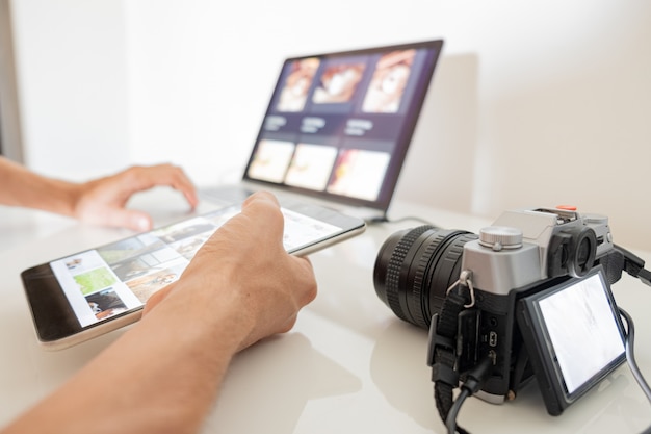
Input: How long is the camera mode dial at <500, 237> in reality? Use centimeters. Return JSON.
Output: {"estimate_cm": 2.1}
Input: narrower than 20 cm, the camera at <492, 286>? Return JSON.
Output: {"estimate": true}
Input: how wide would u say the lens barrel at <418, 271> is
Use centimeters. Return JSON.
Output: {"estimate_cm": 5.9}
